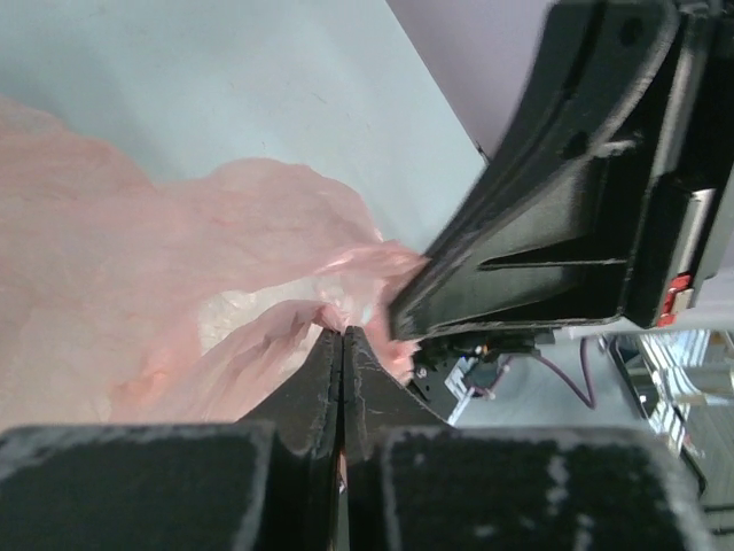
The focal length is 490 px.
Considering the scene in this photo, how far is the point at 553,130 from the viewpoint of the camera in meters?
0.157

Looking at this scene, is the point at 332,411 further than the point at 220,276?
No

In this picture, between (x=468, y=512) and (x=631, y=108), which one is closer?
(x=468, y=512)

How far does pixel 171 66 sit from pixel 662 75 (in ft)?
1.447

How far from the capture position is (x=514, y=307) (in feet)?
0.582

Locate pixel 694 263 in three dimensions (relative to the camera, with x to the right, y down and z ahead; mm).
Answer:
(106, -4, 163)

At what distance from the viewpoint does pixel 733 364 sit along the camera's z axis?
2.861 ft

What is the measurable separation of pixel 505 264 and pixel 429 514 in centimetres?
14.2

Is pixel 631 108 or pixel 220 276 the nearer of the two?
pixel 631 108

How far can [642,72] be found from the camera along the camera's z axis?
13.5 cm

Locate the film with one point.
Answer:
(147, 287)

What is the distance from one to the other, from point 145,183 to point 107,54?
0.397 ft

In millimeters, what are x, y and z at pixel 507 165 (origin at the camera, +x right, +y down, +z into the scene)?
(47, -37, 168)

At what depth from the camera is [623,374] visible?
0.851 meters

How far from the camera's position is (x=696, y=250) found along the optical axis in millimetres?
161

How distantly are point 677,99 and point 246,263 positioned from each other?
302 millimetres

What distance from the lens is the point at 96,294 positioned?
367mm

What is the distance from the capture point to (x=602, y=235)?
17.0cm
